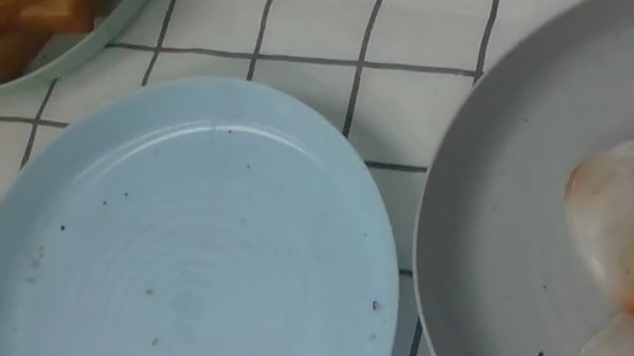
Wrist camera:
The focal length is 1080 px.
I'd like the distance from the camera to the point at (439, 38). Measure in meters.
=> 0.423 meters
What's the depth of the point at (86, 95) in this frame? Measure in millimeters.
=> 485 millimeters
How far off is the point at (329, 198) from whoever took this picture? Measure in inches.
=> 16.3 inches
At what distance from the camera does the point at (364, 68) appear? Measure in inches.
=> 17.0 inches
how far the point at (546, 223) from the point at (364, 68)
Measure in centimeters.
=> 10.3 centimeters
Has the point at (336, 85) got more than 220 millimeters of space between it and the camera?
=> yes
